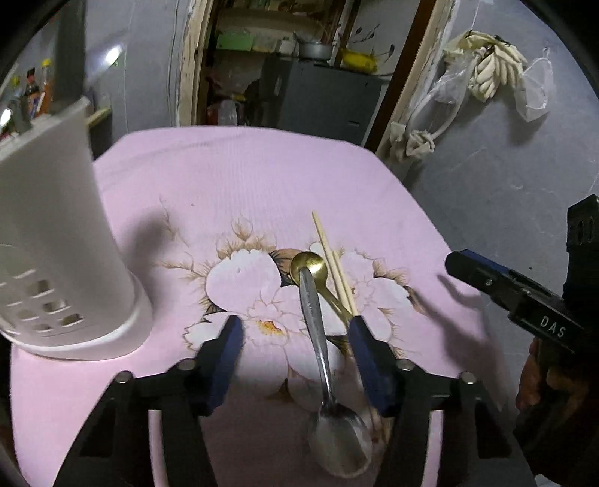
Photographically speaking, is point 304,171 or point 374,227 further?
point 304,171

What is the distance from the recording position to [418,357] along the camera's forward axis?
0.15 m

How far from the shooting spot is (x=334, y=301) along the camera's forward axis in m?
0.16

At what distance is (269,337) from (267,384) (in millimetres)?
30

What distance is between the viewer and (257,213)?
8.00 inches

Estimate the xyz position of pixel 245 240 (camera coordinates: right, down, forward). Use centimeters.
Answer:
(-3.9, -1.6, 17.8)

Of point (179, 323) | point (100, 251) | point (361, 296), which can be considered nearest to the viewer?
point (100, 251)

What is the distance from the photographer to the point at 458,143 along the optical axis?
55.9 cm

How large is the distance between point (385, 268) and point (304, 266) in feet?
0.28

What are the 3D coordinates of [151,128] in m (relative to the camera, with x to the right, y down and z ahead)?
(-0.414, -0.379, 0.484)

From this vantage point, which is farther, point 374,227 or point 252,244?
point 374,227

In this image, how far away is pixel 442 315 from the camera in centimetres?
18.2

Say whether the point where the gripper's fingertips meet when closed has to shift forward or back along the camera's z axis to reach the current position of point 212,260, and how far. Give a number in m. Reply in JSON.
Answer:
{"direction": "forward", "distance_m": 0.029}

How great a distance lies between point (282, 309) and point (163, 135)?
315 mm

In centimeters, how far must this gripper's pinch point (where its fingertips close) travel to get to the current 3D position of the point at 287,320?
1.7

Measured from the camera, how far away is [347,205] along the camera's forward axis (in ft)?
0.82

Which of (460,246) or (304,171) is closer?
(304,171)

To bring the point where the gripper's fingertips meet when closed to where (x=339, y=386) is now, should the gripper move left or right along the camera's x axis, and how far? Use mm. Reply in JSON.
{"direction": "right", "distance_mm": 26}

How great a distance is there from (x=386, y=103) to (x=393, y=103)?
3.7 centimetres

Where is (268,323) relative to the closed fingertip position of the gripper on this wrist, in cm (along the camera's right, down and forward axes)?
(-1.7, 0.5, 1.2)

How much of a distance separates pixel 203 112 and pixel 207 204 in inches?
55.31

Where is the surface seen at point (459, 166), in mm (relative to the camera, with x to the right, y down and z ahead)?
(549, -319, 584)

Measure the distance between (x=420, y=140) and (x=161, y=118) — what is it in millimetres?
786

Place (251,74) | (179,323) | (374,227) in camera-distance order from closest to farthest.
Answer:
(179,323) < (374,227) < (251,74)

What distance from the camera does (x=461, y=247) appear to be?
24.59 inches

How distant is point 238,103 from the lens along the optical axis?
1298 mm

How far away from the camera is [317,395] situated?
0.383ft
